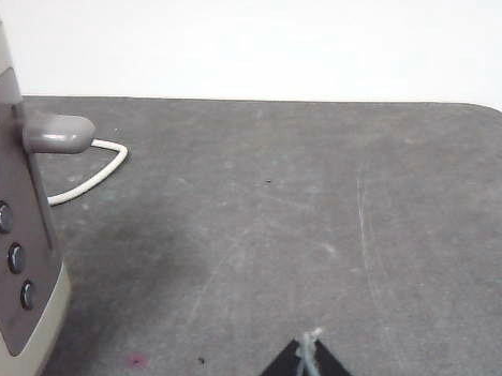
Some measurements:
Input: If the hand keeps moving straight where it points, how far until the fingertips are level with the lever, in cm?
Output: 11.4cm
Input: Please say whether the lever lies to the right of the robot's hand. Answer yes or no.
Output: no
